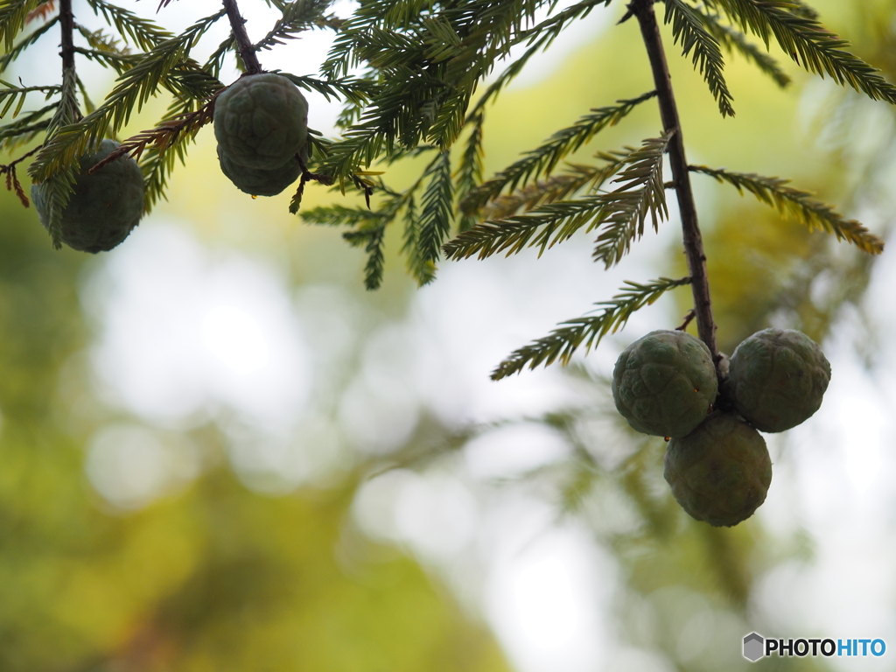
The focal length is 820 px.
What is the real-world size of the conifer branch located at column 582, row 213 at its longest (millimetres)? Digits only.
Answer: 53
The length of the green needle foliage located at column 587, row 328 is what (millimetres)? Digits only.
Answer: 60
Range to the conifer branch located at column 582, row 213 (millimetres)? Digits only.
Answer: 198
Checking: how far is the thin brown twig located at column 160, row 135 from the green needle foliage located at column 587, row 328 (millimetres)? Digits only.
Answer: 120
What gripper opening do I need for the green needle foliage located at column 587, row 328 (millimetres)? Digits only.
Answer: 9
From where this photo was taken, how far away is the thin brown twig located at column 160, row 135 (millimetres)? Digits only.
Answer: 198
